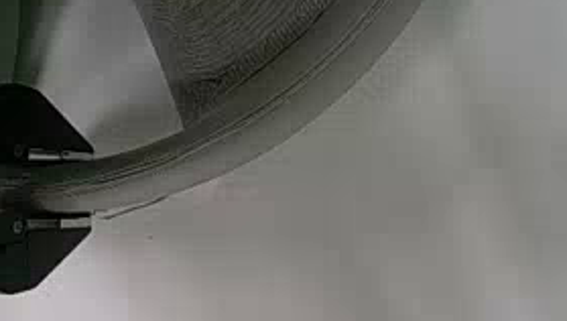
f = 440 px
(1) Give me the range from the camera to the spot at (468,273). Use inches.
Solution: I'd estimate 6.4 in.
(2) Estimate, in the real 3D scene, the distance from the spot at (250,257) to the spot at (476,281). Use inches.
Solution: Around 3.4 in.
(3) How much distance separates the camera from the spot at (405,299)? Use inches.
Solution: It's about 6.5 in away.
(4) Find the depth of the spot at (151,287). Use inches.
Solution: The spot at (151,287) sits about 6.8 in away.
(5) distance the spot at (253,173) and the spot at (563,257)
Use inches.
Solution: roughly 4.7 in
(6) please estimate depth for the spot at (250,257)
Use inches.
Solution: About 6.7 in.
